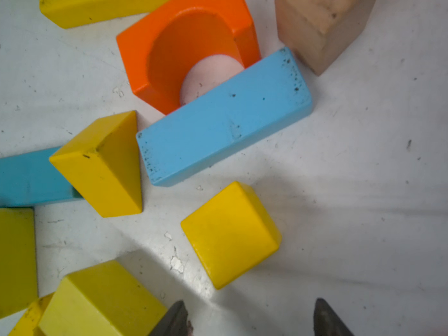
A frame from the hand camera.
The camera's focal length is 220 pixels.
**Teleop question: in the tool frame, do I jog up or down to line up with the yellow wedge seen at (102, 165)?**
up

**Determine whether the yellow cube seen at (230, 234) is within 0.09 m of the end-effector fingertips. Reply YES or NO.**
YES

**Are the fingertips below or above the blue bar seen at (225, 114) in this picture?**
below

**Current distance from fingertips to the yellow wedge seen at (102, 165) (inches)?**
3.7 in

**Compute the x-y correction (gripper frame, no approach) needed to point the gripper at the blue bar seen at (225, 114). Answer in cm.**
1.1 cm left / 7.2 cm up

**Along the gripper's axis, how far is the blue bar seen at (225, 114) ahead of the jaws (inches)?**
1.7 in

